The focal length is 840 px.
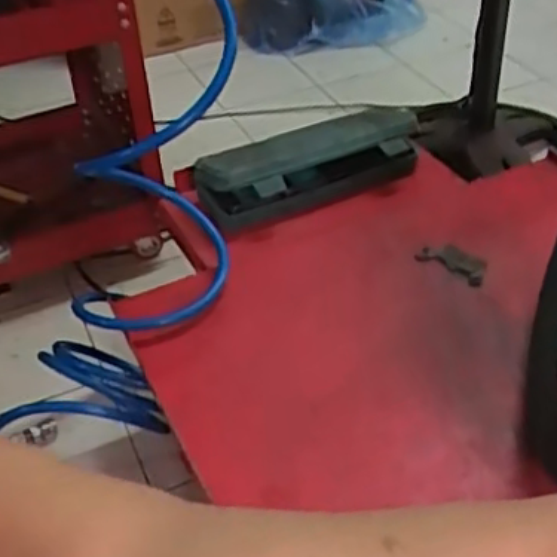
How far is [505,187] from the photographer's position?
3.368 ft

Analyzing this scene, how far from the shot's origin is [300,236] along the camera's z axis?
0.967 meters

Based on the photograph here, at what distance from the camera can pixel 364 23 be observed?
1.829 meters

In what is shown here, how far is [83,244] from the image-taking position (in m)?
1.137

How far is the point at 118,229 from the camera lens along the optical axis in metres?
1.190

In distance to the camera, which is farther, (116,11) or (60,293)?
(60,293)

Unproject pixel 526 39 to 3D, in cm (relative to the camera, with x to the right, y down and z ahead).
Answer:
(50.7, -48.9, 171.3)

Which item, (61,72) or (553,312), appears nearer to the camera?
(553,312)

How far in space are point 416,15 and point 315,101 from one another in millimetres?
419

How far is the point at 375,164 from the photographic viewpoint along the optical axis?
104.5 cm

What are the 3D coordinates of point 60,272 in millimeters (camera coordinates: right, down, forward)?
(-306, -8, 1171)

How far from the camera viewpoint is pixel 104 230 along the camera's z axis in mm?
1178

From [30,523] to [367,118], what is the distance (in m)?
0.957

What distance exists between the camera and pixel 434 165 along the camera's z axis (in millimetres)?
1085

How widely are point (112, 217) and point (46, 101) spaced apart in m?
0.541

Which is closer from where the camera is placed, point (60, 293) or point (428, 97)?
point (60, 293)

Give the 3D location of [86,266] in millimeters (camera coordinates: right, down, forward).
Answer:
(-280, -17, 1221)

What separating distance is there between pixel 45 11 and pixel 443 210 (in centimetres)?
51.0

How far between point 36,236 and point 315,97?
2.410 ft

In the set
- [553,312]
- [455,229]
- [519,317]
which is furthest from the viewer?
[455,229]

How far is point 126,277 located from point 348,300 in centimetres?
46.7

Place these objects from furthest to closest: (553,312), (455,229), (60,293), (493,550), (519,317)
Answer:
(60,293) > (455,229) > (519,317) > (553,312) > (493,550)

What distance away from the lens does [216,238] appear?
0.920 m
